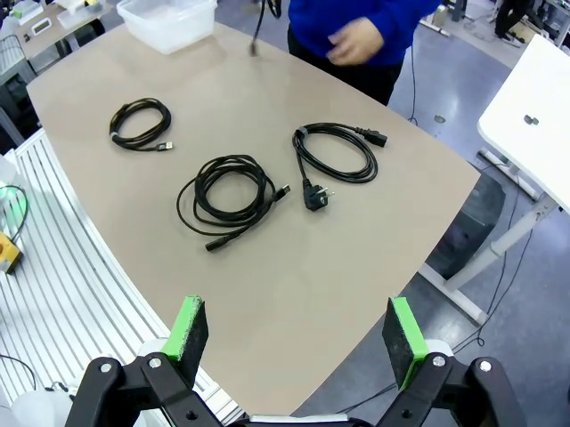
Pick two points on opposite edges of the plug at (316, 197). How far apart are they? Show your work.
Physical size ~ 4.2 cm
Edges: (304, 191), (327, 203)
Size in pixels = sqrt((327 - 304)**2 + (203 - 191)**2) = 26 px
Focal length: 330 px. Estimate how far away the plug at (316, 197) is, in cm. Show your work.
Depth = focal length * physical size / size in pixels = 330 * 4.2 / 26 = 53.3 cm
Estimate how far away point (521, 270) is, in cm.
137.3
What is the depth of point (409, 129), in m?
0.618
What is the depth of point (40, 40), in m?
1.281
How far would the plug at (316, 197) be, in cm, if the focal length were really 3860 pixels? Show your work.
Depth = focal length * physical size / size in pixels = 3860 * 4.2 / 26 = 623.5 cm
